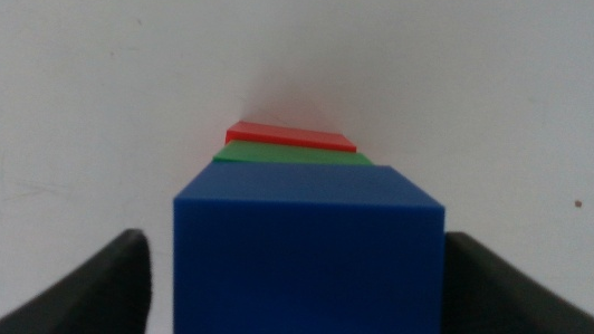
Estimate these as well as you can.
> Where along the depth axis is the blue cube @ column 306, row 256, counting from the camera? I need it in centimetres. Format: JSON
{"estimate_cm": 9.9}
